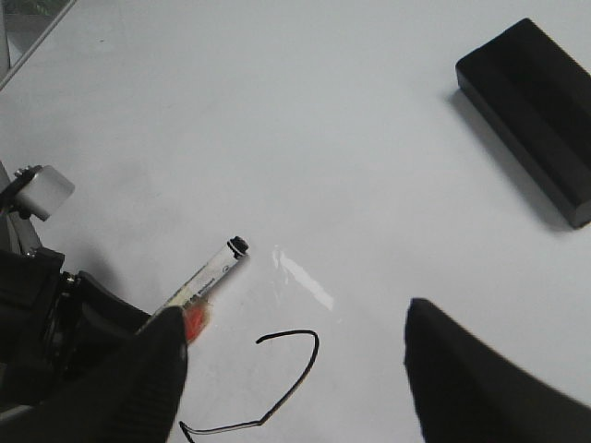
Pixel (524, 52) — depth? Close to 27.2 cm.
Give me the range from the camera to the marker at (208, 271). I'd estimate 32.0 cm.
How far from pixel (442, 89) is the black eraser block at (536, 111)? Straight line: 7.8 cm.
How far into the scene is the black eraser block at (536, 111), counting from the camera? Roughly 25.3 cm.
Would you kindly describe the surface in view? It is a smooth, pale, slightly shiny surface.
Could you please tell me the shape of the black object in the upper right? A rectangular block
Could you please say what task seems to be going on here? Possibly drawing or erasing a line
